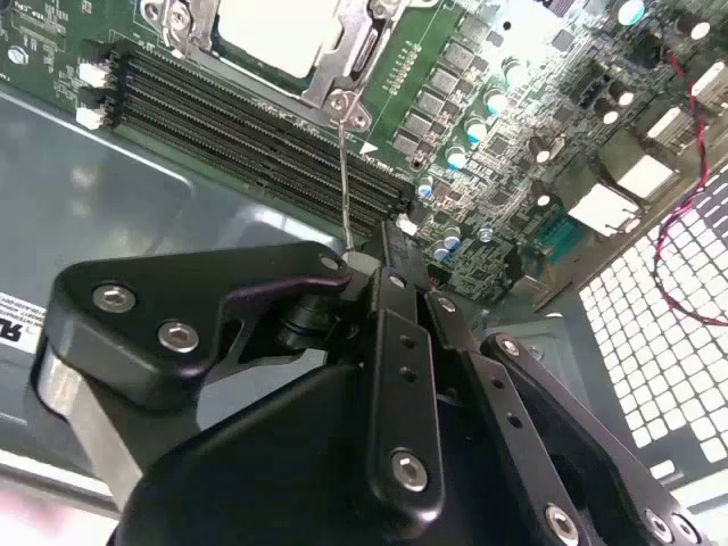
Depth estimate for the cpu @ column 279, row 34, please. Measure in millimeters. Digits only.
176
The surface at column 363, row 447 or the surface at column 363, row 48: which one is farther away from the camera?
surface at column 363, row 48
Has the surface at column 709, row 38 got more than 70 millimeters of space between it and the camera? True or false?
True.
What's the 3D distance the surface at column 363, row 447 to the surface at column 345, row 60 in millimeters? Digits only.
162
